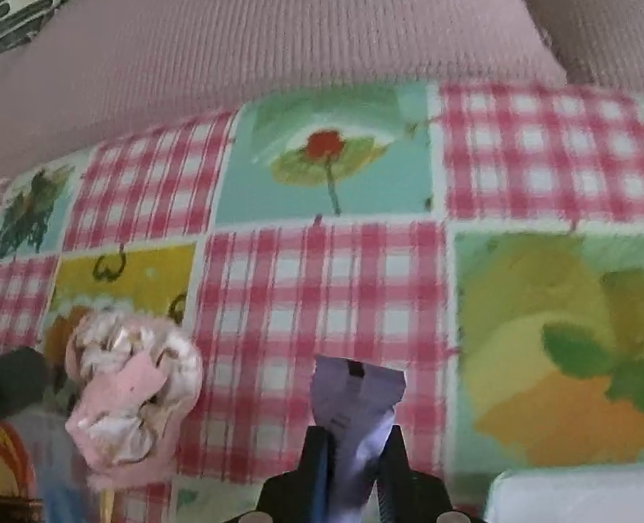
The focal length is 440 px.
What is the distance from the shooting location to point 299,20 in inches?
12.43

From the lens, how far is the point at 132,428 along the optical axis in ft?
0.557

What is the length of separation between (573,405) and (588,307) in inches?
1.72

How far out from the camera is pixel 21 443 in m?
0.143

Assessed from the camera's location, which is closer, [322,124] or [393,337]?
[393,337]

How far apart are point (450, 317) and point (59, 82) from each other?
0.483 meters

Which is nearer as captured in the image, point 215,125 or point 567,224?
point 567,224

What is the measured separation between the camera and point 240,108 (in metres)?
0.268

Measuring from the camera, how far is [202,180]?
0.814 feet

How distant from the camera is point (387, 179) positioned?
0.214m

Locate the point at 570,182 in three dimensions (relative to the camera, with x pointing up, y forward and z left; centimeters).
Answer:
(4.3, 18.8, -12.0)

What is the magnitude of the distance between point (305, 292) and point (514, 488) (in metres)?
0.123

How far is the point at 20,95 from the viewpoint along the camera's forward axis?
17.24 inches

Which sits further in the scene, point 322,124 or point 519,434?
point 322,124

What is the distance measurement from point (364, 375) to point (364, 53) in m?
0.246

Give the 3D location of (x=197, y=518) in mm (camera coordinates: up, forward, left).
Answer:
(-113, 167, 58)

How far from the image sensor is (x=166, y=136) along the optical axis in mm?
276

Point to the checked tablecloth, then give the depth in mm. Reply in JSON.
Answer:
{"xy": [553, 156], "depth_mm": 196}
